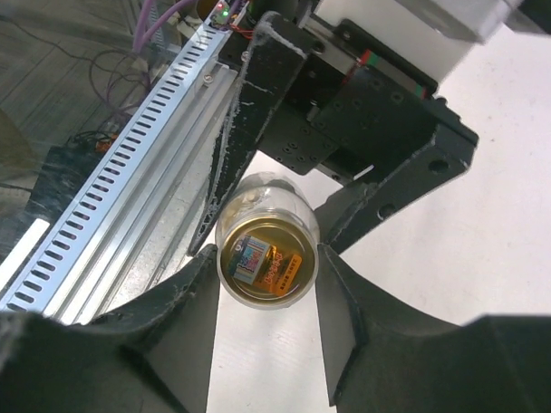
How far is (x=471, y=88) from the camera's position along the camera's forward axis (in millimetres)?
465

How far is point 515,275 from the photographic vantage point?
0.359m

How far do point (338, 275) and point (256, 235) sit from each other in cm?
4.1

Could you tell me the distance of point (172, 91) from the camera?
41.5cm

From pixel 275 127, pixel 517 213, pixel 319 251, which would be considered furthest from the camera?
pixel 517 213

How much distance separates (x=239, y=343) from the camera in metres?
0.304

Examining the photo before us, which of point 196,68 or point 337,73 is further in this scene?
point 196,68

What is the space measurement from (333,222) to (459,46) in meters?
0.091

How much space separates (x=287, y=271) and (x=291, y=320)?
194 mm

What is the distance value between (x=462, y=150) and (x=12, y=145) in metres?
0.419

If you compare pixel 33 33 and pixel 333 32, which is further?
pixel 33 33

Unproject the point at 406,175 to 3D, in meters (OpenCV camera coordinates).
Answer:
(0.057, -0.014, 0.154)

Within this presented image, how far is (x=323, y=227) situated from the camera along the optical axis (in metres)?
0.188

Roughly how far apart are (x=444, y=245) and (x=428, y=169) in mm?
249

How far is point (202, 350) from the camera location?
106 mm

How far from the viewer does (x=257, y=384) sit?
29.3 centimetres

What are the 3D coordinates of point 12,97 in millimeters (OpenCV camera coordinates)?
(-296, -123, 391)

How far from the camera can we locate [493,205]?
1.285 feet

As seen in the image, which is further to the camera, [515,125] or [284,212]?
[515,125]

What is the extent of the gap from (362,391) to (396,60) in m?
0.123

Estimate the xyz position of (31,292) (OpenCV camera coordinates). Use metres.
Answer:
(-0.216, 0.077, 0.306)

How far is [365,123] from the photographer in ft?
0.536

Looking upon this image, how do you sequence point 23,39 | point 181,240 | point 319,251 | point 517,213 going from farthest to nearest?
point 23,39 > point 517,213 > point 181,240 > point 319,251
